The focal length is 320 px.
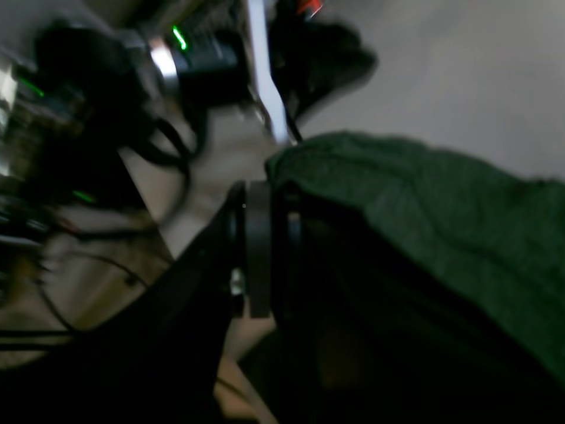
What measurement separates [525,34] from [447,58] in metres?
0.061

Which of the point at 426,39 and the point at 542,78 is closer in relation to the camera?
the point at 542,78

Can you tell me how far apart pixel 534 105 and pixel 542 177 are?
67 mm

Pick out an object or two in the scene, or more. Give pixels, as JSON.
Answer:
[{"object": "t-shirt", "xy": [481, 235]}]

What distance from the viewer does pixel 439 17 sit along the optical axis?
0.358 metres

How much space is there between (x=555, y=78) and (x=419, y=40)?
0.490ft

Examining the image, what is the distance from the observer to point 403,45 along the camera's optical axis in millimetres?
371

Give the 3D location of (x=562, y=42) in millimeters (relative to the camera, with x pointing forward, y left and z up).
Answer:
(261, -222, 134)

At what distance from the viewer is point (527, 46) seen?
0.277 meters

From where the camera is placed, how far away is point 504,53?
288 mm

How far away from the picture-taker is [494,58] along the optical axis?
0.291m

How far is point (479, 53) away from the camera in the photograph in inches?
11.93

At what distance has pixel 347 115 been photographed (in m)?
0.366

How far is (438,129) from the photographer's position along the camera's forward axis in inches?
11.32

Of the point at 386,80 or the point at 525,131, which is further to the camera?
the point at 386,80

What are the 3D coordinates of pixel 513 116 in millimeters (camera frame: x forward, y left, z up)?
(254, -178, 74)
